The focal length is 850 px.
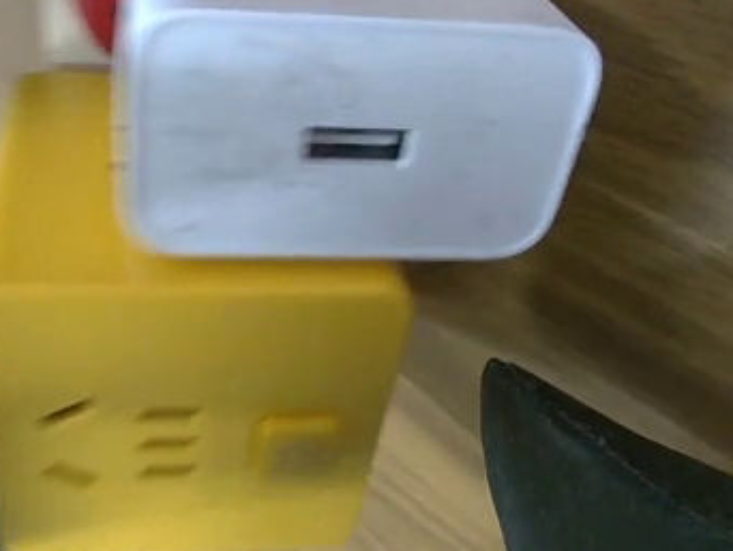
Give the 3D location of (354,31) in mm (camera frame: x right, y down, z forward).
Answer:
(-1, -26, 92)

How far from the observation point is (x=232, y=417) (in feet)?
0.396

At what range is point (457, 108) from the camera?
100 millimetres

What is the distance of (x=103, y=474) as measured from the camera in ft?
0.399

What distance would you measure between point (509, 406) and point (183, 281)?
57 millimetres

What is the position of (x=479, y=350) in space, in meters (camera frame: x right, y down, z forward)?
(0.022, 0.015, 0.173)

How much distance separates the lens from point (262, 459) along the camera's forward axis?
12.7 centimetres

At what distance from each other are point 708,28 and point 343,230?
5.8cm

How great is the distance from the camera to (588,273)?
149 mm

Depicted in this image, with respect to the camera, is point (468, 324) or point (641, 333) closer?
point (641, 333)

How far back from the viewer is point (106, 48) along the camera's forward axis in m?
0.135

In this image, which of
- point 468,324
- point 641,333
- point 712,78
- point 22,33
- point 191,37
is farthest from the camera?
point 22,33

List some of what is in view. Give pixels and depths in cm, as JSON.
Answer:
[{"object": "white charger", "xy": [356, 97], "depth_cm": 9.6}, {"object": "yellow cube socket", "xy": [185, 399], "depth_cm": 11.6}]

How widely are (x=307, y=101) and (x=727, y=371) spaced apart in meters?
0.084

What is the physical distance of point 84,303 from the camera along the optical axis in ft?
0.336

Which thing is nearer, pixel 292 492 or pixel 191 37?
pixel 191 37

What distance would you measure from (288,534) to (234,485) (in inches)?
0.67

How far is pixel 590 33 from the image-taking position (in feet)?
0.432
